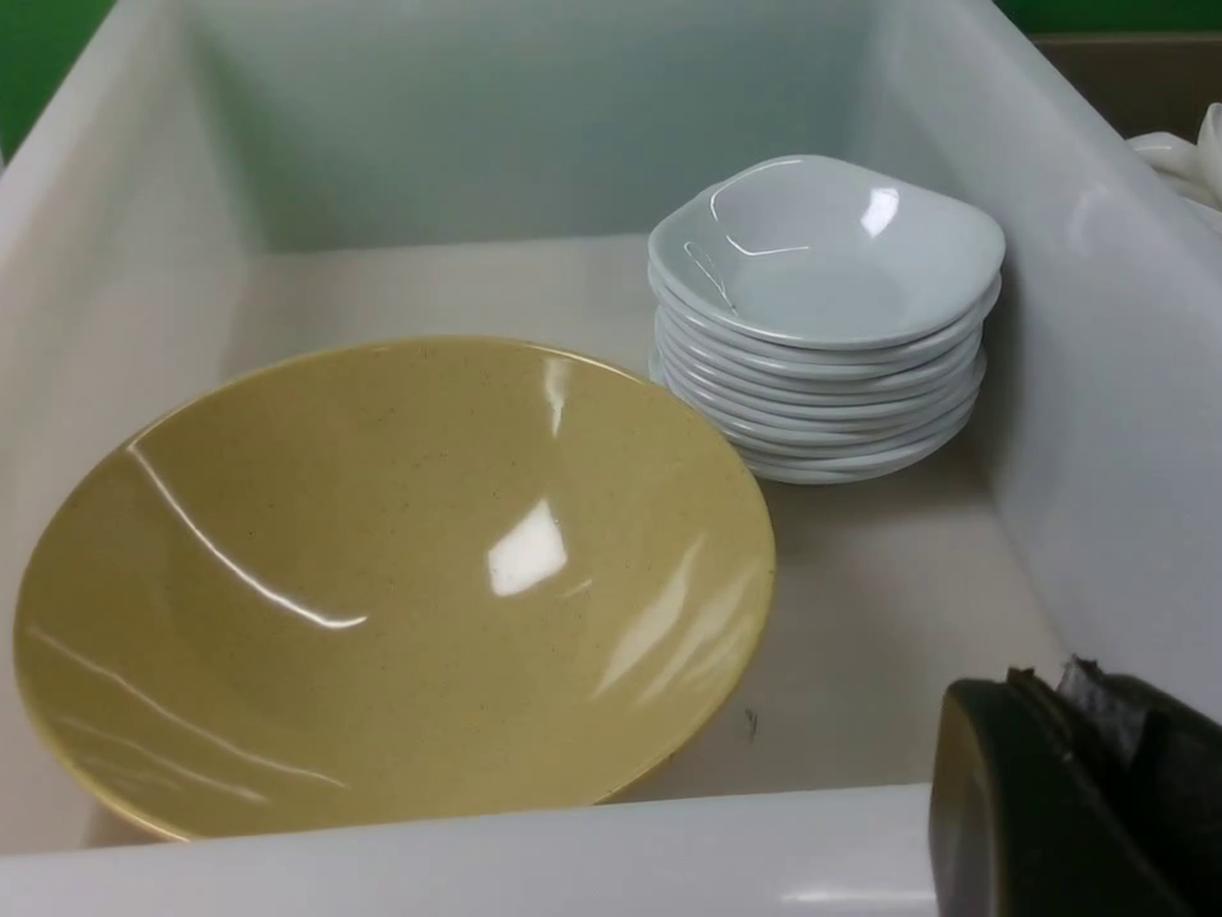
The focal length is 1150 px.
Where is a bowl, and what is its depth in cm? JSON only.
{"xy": [397, 586], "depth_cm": 41.3}
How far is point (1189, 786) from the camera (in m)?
0.094
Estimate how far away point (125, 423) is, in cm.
43.2
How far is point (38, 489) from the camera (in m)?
0.359
